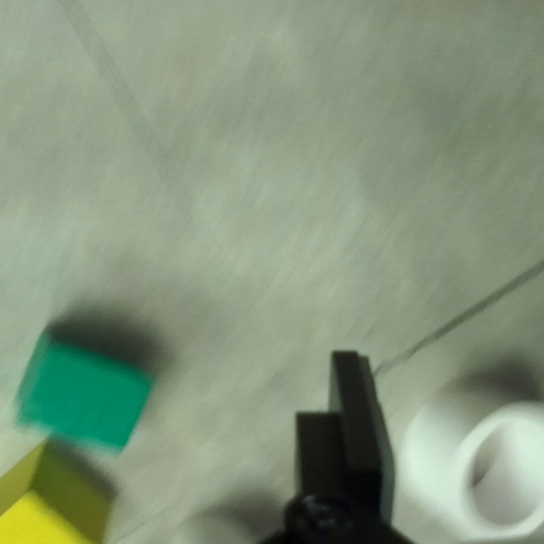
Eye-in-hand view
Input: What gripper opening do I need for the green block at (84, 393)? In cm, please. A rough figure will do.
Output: around 4 cm
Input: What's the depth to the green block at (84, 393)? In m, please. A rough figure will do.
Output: around 0.27 m
